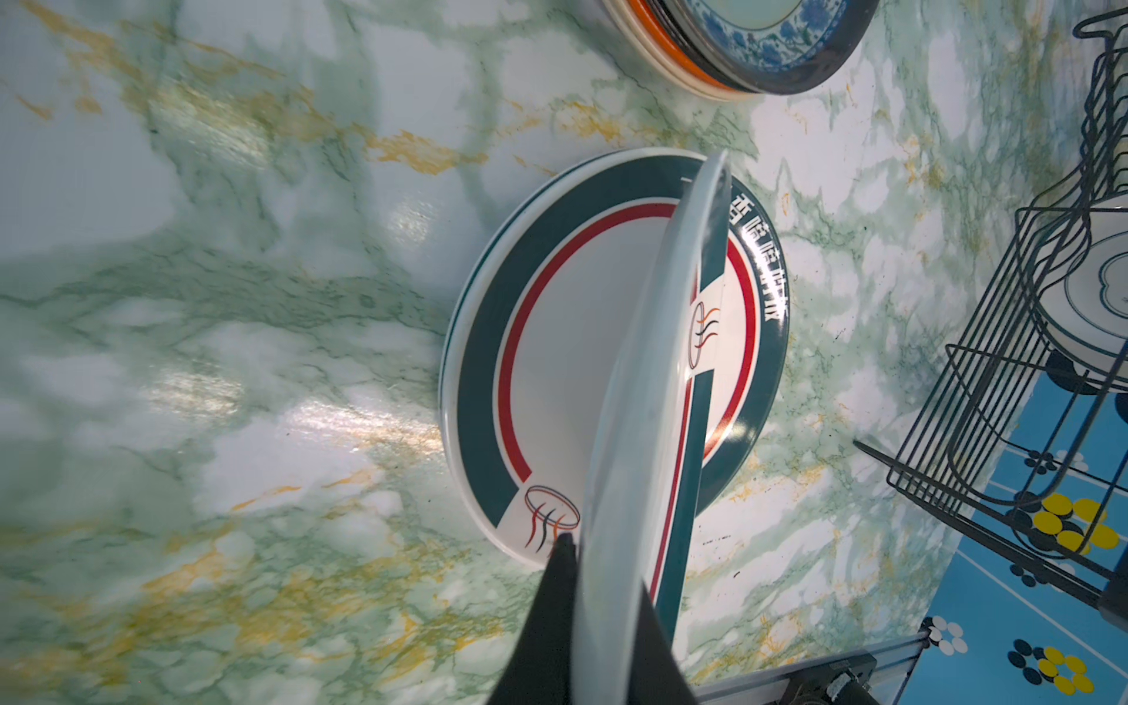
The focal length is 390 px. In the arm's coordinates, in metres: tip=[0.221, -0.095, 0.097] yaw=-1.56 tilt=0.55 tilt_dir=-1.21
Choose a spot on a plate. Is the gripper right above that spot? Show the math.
Plate: pixel (519, 392)
Going straight down, the gripper lands at: (496, 430)
Gap right in the image ≈ 0.011 m
Gap up in the image ≈ 0.011 m
Image right, in the arm's axes = (cos(yaw), sin(yaw)) = (cos(-1.56), sin(-1.56)) = (0.011, -1.000)
Image up, in the arm's axes = (-sin(yaw), cos(yaw)) = (1.000, 0.011)
Move = gap right · image right + gap up · image up = 0.011 · (0.011, -1.000) + 0.011 · (1.000, 0.011) = (0.011, -0.011) m
Target = tip + move = (0.221, -0.095) + (0.011, -0.011) = (0.232, -0.106) m
Length of the move = √(0.011² + (-0.011)²) = 0.016 m
Lined up (within 0.02 m)? 0.016 < 0.02, so yes
